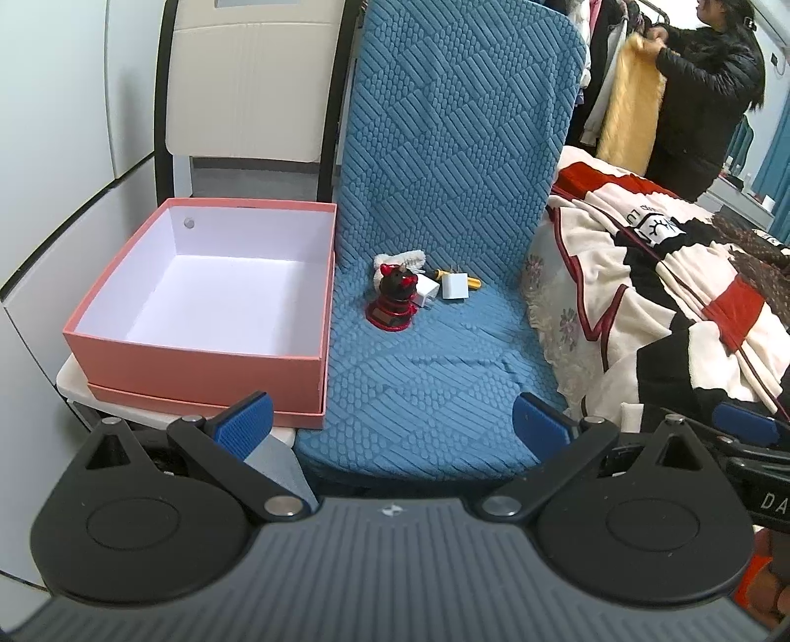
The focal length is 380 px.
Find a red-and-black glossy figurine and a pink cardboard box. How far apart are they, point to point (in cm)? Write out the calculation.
Red-and-black glossy figurine: at (390, 313), depth ≈ 59.1 cm
Pink cardboard box: at (212, 308), depth ≈ 55.8 cm
Gap across the image ≈ 28.8 cm
Depth gap = 59.1 - 55.8 = 3.3 cm
Total distance = sqrt(gap across the image^2 + depth gap^2) = sqrt(28.8^2 + 3.3^2) = 29.0 cm
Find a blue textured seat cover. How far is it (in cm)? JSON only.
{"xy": [464, 90], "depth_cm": 50.6}
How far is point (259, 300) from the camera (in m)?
0.594
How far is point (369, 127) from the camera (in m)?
0.540
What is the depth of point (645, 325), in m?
0.425
